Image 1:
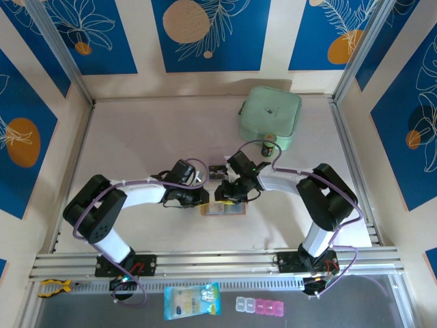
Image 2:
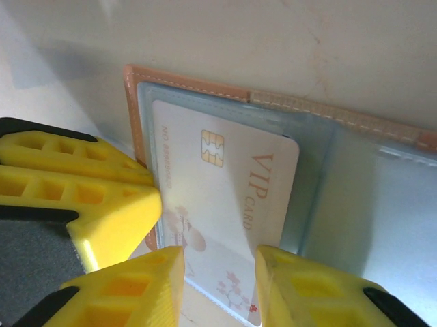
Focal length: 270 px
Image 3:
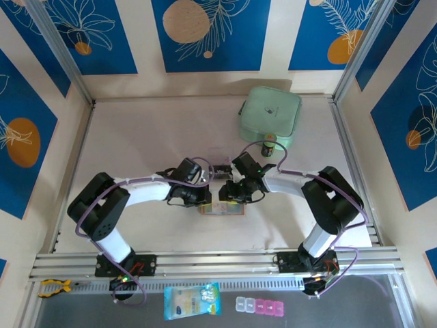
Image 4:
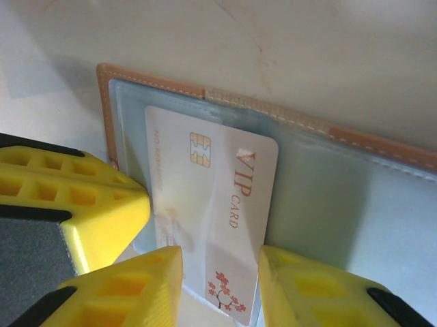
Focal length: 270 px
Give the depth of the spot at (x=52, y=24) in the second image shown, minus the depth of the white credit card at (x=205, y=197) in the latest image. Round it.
4 cm
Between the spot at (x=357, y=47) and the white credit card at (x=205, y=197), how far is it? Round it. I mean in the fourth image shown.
about 7 cm
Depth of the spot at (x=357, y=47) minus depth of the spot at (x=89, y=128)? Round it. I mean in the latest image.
about -9 cm
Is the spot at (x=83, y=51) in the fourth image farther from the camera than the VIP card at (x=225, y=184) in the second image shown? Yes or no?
yes
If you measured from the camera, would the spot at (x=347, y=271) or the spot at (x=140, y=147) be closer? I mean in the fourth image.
the spot at (x=347, y=271)
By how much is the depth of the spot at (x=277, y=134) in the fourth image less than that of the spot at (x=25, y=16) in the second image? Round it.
7 cm
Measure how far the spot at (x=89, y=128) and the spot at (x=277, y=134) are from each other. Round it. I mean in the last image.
about 12 cm
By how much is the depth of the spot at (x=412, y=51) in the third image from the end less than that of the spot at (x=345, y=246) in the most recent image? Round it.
2 cm
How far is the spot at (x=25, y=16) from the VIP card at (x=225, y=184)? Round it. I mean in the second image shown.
about 16 cm
